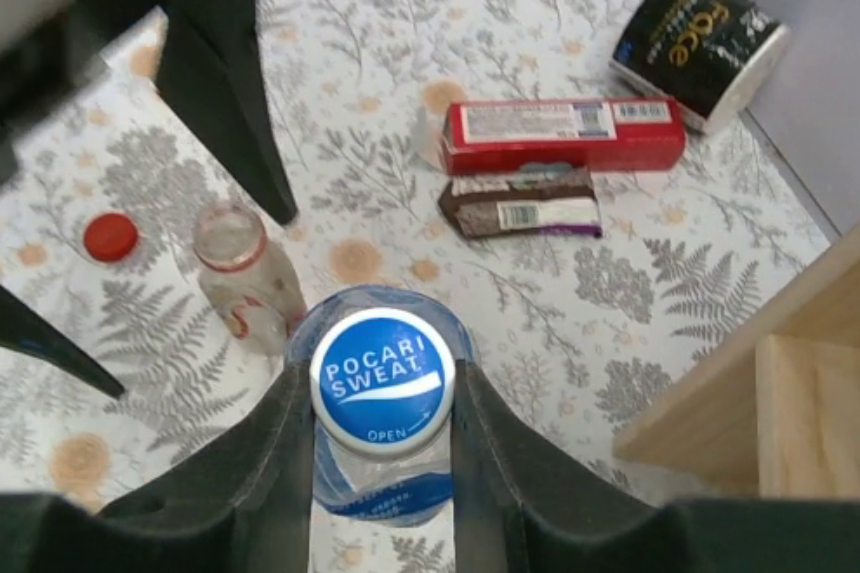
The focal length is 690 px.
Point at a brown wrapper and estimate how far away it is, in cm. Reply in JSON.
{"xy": [518, 205], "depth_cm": 52.9}
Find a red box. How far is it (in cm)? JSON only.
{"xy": [567, 134], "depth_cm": 53.5}
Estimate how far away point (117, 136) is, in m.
0.58
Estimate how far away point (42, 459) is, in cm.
45.5
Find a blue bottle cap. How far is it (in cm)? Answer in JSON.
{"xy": [379, 377], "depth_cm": 12.9}
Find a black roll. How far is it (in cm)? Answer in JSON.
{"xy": [697, 40], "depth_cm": 52.5}
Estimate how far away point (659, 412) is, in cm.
38.4
